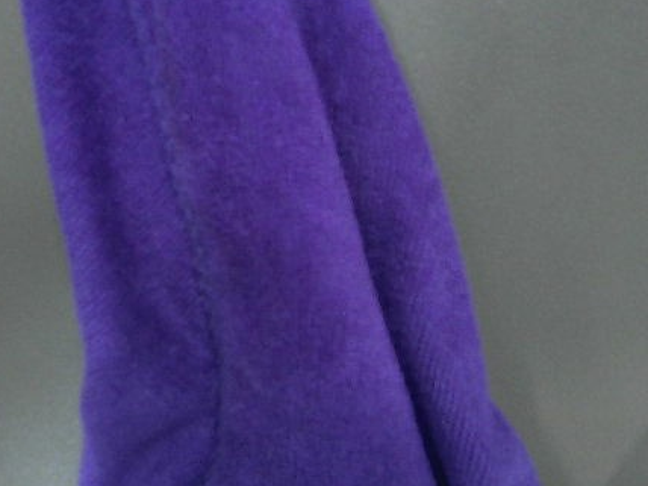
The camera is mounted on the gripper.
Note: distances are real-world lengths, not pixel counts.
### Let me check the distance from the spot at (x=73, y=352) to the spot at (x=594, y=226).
116mm

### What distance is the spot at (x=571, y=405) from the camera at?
157mm

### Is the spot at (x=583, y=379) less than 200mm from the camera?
yes

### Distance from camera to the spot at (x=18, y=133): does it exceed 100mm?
yes

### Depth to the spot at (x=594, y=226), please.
150mm

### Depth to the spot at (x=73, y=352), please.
153mm

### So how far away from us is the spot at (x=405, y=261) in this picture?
136mm

